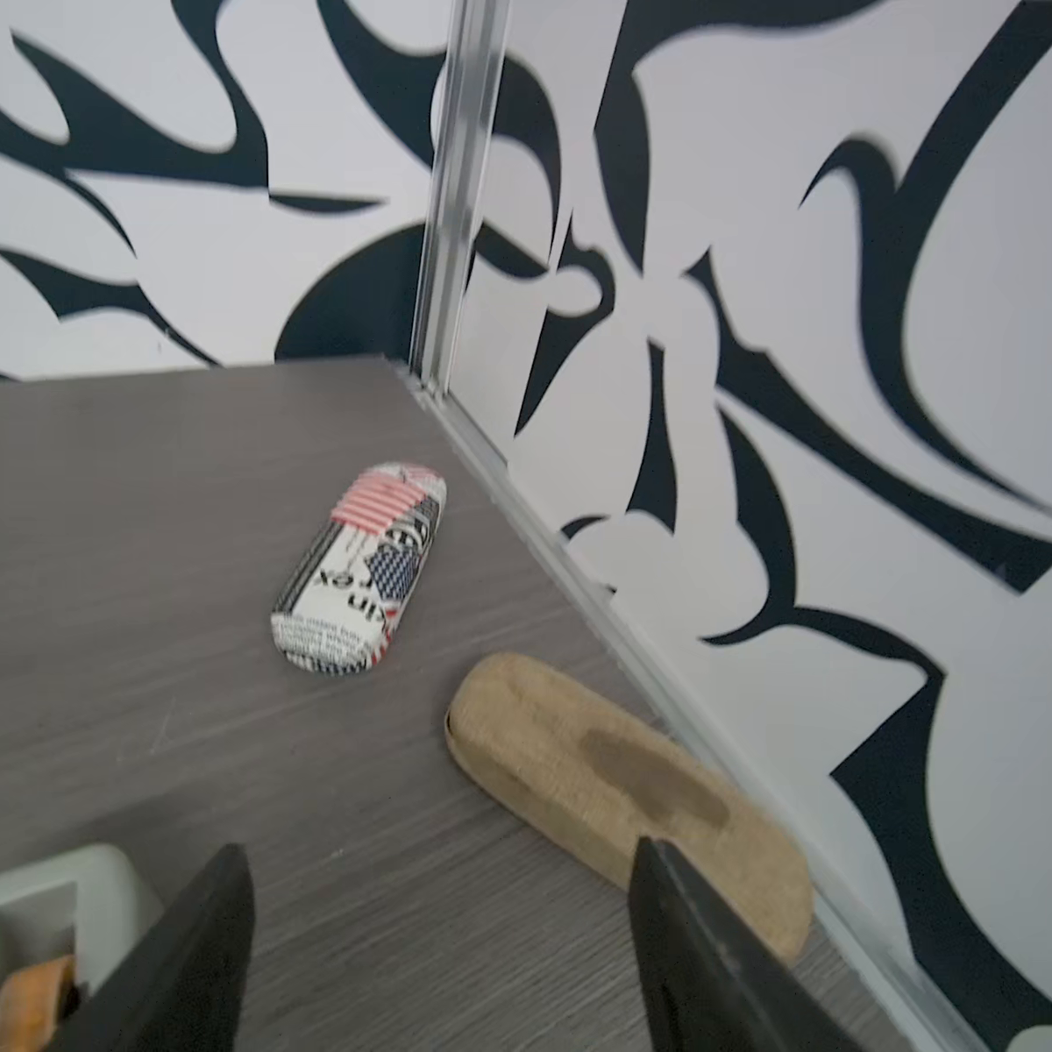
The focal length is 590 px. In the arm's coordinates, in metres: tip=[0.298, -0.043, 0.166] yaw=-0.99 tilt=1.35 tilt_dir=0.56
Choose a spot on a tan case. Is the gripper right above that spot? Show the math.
Tan case: pixel (556, 756)
Spot straight below the gripper: below the image
Gap right in the image ≈ 0.056 m
Gap up in the image ≈ 0.100 m
Image right, in the arm's axes = (cos(yaw), sin(yaw)) = (cos(-0.99), sin(-0.99)) = (0.549, -0.836)
Image up, in the arm's axes = (-sin(yaw), cos(yaw)) = (0.836, 0.549)
Move = gap right × image right + gap up × image up = 0.056 × (0.549, -0.836) + 0.100 × (0.836, 0.549) = (0.114, 0.008) m
Goal = tip + move = (0.298, -0.043) + (0.114, 0.008) = (0.412, -0.035) m
Length of the move = √(0.114² + 0.008²) = 0.114 m
Lined up (within 0.02 m)? 0.114 ≥ 0.02, so no
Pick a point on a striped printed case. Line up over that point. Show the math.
Striped printed case: pixel (365, 568)
Spot straight below the gripper: below the image
Gap right in the image ≈ -0.039 m
Gap up in the image ≈ 0.186 m
Image right, in the arm's axes = (cos(yaw), sin(yaw)) = (cos(-0.99), sin(-0.99)) = (0.549, -0.836)
Image up, in the arm's axes = (-sin(yaw), cos(yaw)) = (0.836, 0.549)
Move = gap right × image right + gap up × image up = -0.039 × (0.549, -0.836) + 0.186 × (0.836, 0.549) = (0.134, 0.135) m
Goal = tip + move = (0.298, -0.043) + (0.134, 0.135) = (0.432, 0.092) m
Length of the move = √(0.134² + 0.135²) = 0.190 m
Lined up before the move (within 0.02 m)? 0.190 ≥ 0.02, so no
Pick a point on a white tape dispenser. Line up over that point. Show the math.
White tape dispenser: pixel (8, 937)
Spot straight below the gripper: below the image
Gap right in the image ≈ -0.119 m
Gap up in the image ≈ 0.019 m
Image right, in the arm's axes = (cos(yaw), sin(yaw)) = (cos(-0.99), sin(-0.99)) = (0.549, -0.836)
Image up, in the arm's axes = (-sin(yaw), cos(yaw)) = (0.836, 0.549)
Move = gap right × image right + gap up × image up = -0.119 × (0.549, -0.836) + 0.019 × (0.836, 0.549) = (-0.049, 0.110) m
Goal = tip + move = (0.298, -0.043) + (-0.049, 0.110) = (0.249, 0.067) m
Length of the move = √((-0.049)² + 0.110²) = 0.120 m
Lined up before the move (within 0.02 m)? 0.120 ≥ 0.02, so no
